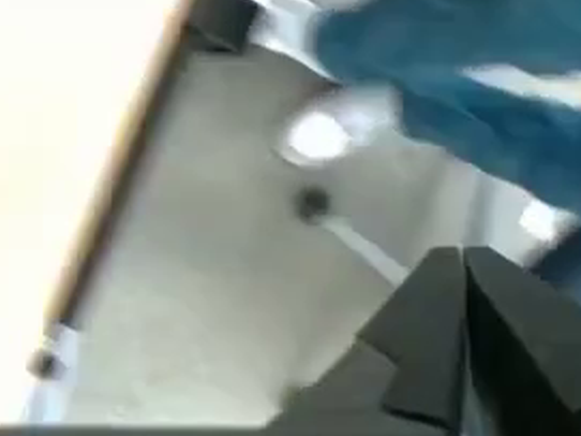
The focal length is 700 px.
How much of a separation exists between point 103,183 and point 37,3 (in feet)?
0.26

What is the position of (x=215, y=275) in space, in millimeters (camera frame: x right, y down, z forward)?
(-119, 93, 1189)

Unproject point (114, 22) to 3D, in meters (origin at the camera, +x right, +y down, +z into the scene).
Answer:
(-0.075, -0.085, 0.308)

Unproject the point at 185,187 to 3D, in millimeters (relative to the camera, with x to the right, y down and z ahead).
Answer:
(-162, -50, 1138)

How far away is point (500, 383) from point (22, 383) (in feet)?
0.93

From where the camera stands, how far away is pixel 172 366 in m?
1.20

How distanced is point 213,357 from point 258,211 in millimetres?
256

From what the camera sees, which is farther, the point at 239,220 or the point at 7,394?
the point at 239,220

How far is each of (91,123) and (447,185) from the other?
110.3 centimetres

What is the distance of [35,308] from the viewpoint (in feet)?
1.05

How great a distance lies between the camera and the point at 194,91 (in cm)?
111.1

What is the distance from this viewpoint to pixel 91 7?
0.994 ft

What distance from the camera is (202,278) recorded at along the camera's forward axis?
118.2 cm

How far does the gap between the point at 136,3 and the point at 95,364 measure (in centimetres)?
91.8

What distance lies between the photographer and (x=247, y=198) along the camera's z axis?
3.874 feet

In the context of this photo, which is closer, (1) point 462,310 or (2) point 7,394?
(1) point 462,310

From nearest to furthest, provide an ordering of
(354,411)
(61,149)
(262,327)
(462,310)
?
1. (354,411)
2. (462,310)
3. (61,149)
4. (262,327)

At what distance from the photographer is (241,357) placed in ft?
4.07

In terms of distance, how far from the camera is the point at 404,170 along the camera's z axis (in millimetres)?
1294

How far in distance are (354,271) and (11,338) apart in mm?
1010

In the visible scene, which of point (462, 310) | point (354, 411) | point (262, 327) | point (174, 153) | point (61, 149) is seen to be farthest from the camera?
point (262, 327)

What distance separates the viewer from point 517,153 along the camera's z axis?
2.618 feet
